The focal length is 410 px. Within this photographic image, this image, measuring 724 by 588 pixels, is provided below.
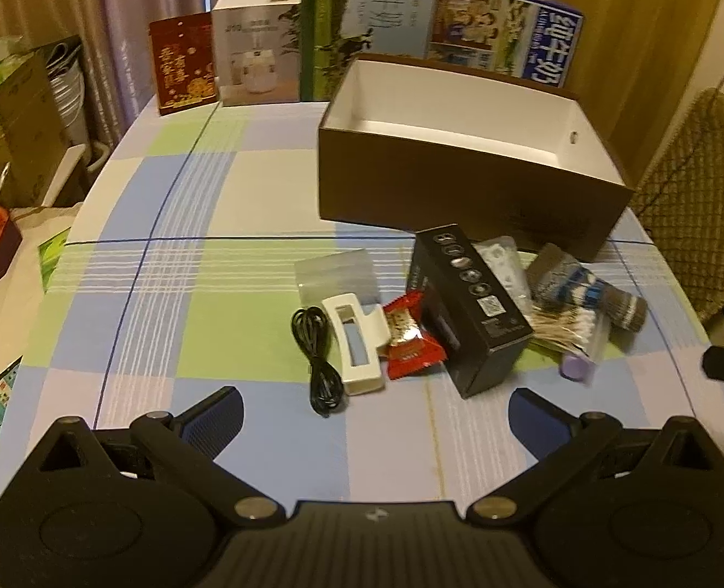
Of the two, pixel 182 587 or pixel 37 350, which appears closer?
pixel 182 587

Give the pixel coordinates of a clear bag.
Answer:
(334, 276)

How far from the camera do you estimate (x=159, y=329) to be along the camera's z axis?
348 mm

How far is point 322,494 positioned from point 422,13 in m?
0.636

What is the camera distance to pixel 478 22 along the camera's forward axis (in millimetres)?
554

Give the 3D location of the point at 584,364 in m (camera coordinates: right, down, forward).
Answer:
(0.198, 0.063, 0.321)

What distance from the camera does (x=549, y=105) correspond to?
20.37 inches

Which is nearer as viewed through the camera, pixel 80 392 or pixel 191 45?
pixel 80 392

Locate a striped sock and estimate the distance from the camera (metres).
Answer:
(589, 289), 0.354 metres

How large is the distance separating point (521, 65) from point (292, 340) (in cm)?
62.4

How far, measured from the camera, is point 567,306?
13.76 inches

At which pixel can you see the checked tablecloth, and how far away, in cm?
(179, 207), 45.1 cm

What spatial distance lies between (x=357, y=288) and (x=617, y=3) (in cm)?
82.7

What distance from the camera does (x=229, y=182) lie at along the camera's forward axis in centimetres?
48.6

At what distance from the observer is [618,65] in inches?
27.14

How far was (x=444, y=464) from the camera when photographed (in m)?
0.292

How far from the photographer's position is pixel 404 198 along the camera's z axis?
41.3 cm

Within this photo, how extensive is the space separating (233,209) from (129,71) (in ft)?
4.294

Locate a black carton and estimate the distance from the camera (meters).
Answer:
[469,311], 0.288 meters

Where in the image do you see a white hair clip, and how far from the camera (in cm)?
(356, 344), 33.7 cm

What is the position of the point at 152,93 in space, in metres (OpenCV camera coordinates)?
(-0.842, -0.797, 1.334)

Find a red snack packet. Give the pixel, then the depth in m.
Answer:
[408,341], 0.330 m

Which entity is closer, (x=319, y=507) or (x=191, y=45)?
(x=319, y=507)
